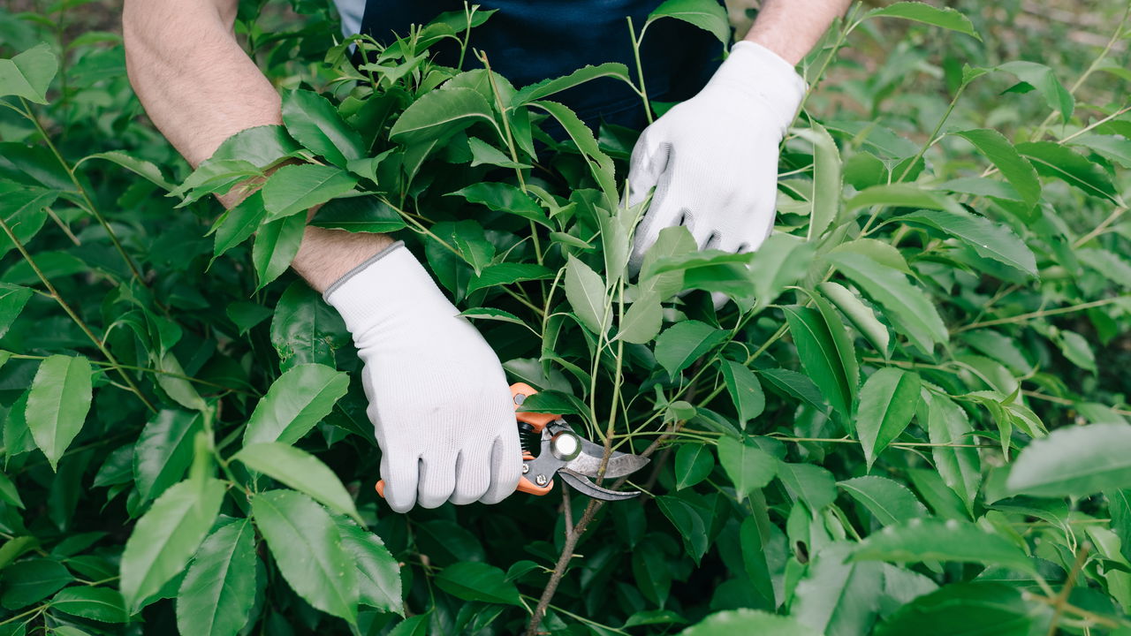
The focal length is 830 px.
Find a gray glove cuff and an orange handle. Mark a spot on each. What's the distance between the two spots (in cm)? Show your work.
Gray glove cuff: at (360, 268), depth ≈ 63.0 cm
Orange handle: at (520, 417), depth ≈ 64.1 cm
Offset across the image ≈ 16.7 cm
Depth offset = 64.1 - 63.0 = 1.1 cm
Total distance = sqrt(offset across the image^2 + depth offset^2) = sqrt(16.7^2 + 1.1^2) = 16.7 cm
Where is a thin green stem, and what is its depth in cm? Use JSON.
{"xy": [83, 193], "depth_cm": 68.5}
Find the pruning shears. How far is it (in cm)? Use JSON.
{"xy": [562, 455], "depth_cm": 59.9}
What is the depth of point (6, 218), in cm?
64.1
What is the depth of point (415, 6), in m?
0.774
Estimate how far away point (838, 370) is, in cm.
48.2
